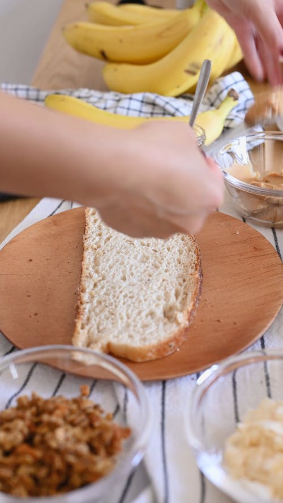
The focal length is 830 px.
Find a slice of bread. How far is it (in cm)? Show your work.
Pixel: (136, 292)
Endpoints: (134, 239), (136, 361)
Size in pixels = √((136 - 134)² + (361 - 239)²) = 122 px
True size ≈ 9.4 cm
Depth = focal length · true size / size in pixels = 830 · 9.4 / 122 = 64.0 cm
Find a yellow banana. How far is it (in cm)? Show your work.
Pixel: (129, 121)
Endpoints: (46, 106), (224, 118)
Size in pixels = √((224 - 46)² + (118 - 106)²) = 178 px
True size ≈ 18.7 cm
Depth = focal length · true size / size in pixels = 830 · 18.7 / 178 = 87.2 cm
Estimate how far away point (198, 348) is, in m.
0.589
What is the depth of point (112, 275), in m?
0.657
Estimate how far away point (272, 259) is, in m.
0.670
